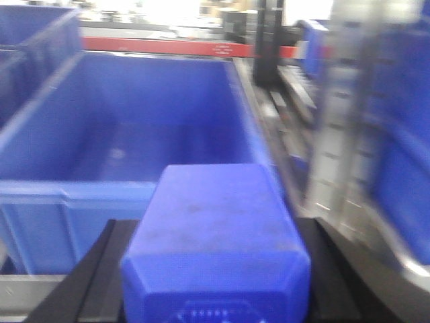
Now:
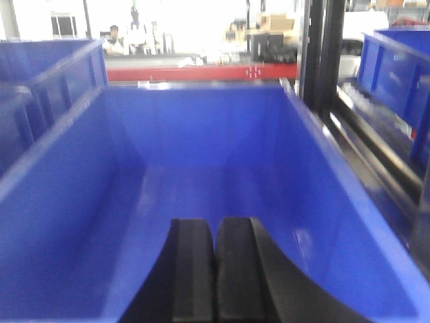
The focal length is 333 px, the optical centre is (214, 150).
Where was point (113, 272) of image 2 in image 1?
hidden
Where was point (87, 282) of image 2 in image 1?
hidden
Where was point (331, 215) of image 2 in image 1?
[242, 152]
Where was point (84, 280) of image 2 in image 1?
hidden
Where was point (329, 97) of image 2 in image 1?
[275, 75]
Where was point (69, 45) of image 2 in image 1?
[47, 13]
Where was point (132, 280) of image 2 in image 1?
hidden
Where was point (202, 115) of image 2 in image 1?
[164, 82]
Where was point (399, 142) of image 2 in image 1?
hidden
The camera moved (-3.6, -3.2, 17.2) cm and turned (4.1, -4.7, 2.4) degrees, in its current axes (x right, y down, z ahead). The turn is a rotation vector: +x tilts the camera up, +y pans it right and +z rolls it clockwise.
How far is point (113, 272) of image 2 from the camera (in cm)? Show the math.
In image 1: hidden, so can't triangulate
Estimated depth: about 43.9 cm
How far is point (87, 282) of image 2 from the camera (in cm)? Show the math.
In image 1: hidden, so can't triangulate
Estimated depth: about 42.4 cm
